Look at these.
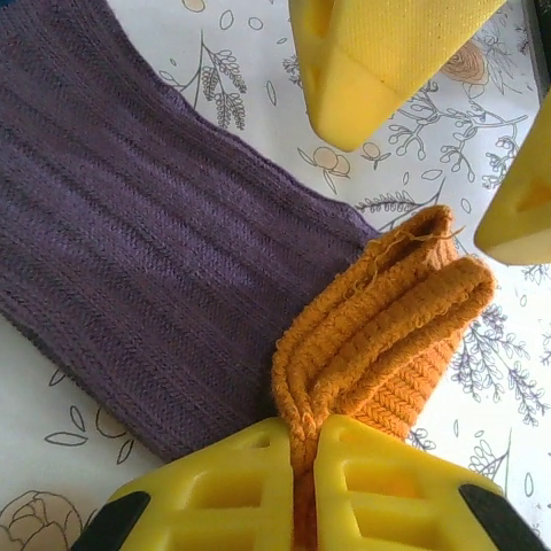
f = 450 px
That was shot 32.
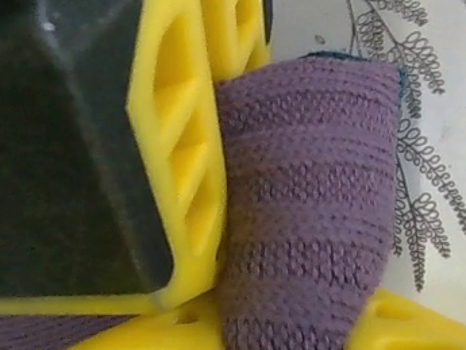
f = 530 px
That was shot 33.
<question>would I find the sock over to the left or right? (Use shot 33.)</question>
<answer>right</answer>
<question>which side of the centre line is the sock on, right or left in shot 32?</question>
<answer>left</answer>
